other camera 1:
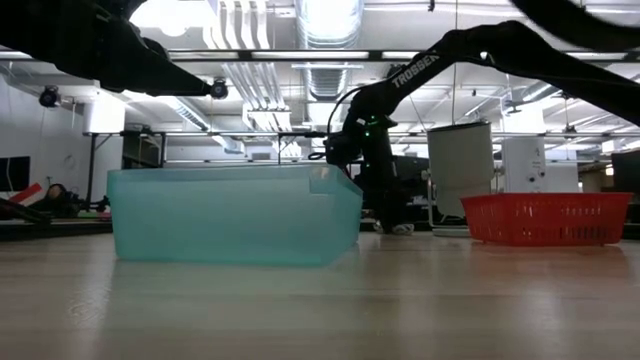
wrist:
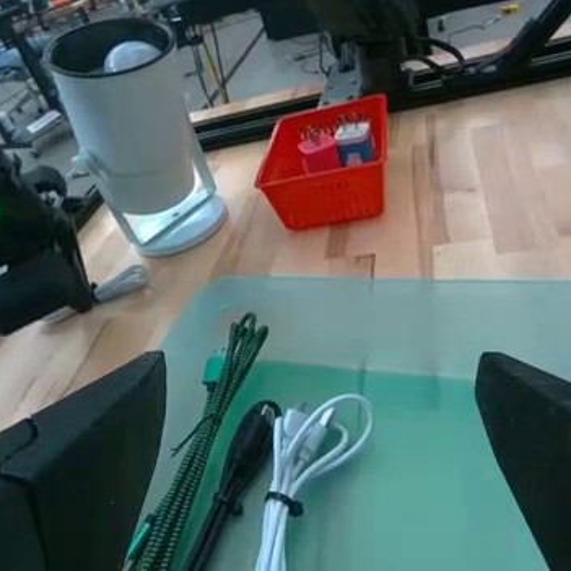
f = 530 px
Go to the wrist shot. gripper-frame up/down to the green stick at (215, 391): down by 4.4 inches
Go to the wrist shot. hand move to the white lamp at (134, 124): left by 5.0 inches, up by 1.2 inches, forward by 13.8 inches
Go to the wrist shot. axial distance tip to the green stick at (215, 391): 6.9 inches
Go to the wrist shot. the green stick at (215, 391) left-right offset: left by 1.8 inches
